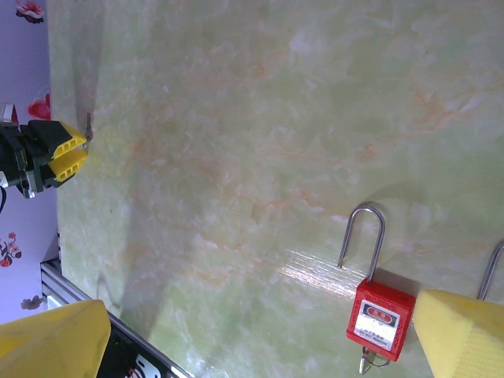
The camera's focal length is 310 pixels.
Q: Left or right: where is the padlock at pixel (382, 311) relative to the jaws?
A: Right.
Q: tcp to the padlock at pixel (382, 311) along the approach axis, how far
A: ~0.09 meters.
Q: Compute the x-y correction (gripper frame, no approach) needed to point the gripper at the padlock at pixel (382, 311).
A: Right 0.09 meters, down 0.10 meters.
